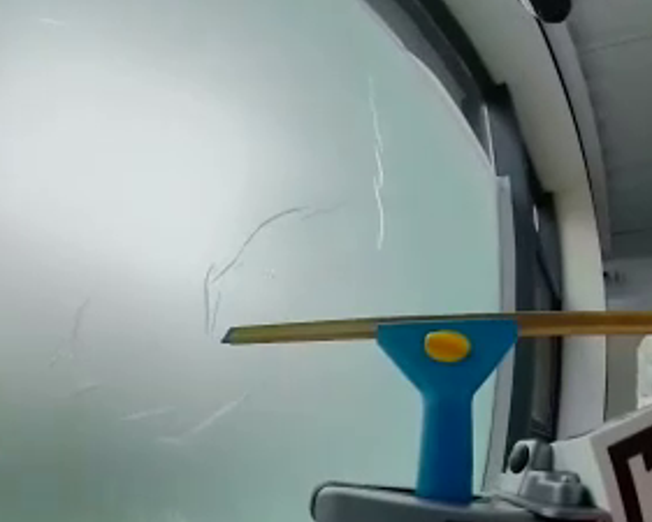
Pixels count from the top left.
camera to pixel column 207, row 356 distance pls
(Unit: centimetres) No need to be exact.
~36 cm
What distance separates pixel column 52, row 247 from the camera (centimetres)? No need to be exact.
~26 cm
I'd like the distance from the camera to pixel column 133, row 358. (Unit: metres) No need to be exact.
~0.29 m
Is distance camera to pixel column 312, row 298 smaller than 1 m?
Yes
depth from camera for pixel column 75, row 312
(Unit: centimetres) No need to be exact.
~26 cm
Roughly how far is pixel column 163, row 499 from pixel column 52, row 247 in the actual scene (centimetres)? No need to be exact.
~28 cm
